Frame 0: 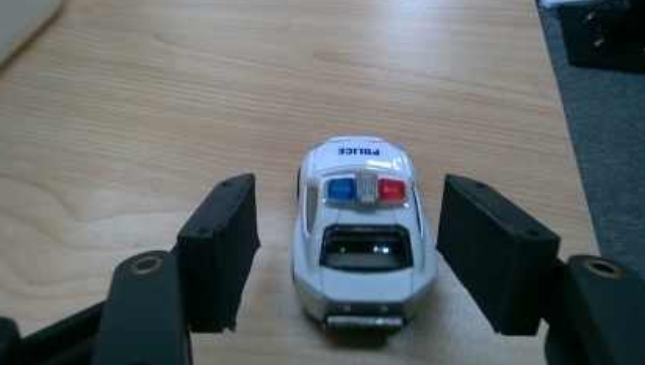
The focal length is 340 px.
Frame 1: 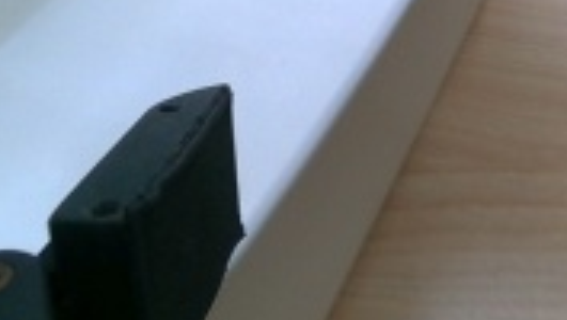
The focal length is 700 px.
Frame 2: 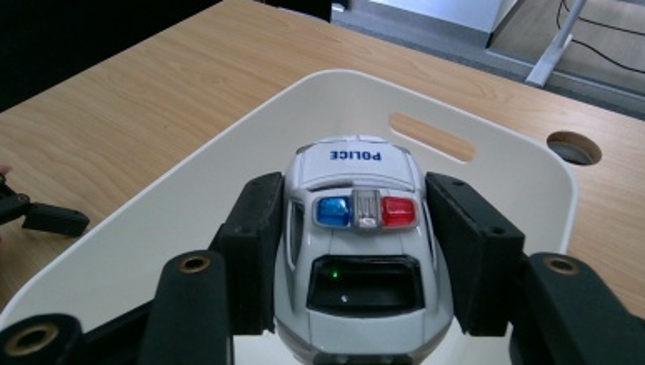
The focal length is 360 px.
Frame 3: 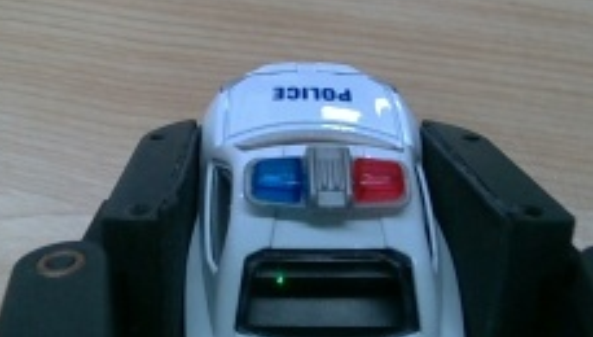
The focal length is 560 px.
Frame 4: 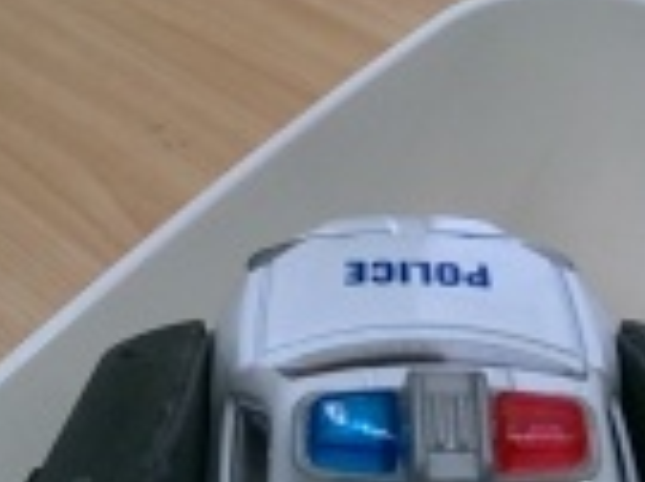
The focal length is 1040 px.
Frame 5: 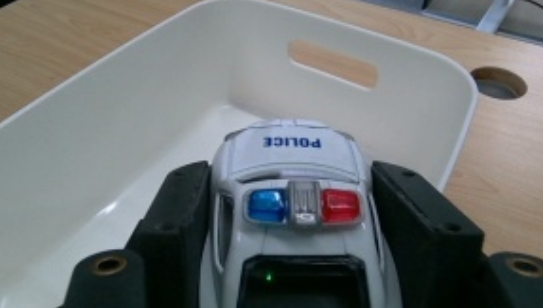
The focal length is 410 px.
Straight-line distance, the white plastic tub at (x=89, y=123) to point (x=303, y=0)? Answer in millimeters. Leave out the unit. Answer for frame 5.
325
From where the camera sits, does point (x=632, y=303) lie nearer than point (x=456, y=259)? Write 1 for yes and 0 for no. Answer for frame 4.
0
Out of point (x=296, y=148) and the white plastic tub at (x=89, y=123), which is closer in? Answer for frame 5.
point (x=296, y=148)
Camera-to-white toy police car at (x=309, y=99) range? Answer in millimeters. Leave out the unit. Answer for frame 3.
86
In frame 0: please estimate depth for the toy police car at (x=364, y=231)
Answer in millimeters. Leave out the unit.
91
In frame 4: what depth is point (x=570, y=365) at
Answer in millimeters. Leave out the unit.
79
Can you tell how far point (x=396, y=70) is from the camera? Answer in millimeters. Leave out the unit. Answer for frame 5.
268
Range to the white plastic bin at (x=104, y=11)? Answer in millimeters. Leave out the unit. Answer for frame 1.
314
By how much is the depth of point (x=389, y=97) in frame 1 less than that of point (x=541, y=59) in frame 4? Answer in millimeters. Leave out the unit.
38
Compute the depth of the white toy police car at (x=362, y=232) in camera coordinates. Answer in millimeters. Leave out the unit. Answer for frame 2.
71
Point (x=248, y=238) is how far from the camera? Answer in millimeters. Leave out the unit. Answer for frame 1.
114
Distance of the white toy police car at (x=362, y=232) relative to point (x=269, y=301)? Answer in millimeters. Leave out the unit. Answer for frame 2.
23
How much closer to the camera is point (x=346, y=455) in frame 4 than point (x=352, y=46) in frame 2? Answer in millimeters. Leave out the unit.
415
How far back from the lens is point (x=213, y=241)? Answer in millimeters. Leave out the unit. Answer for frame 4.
181
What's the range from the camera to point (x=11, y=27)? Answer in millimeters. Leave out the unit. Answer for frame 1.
312
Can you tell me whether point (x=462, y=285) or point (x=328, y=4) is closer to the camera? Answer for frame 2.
point (x=462, y=285)
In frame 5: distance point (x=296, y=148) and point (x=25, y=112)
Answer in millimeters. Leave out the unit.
191
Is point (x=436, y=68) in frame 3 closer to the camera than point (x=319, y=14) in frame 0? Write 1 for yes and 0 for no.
1
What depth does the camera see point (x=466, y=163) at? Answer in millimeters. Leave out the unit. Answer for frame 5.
316
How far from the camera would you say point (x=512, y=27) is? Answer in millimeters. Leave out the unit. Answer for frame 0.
183
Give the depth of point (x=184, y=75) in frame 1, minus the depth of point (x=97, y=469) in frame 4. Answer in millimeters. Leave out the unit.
212
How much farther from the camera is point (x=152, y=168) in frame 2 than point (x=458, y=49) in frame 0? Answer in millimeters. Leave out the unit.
172
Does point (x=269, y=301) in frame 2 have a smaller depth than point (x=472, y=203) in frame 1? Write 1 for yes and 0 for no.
1
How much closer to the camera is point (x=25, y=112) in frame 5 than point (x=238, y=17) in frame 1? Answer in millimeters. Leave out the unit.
82
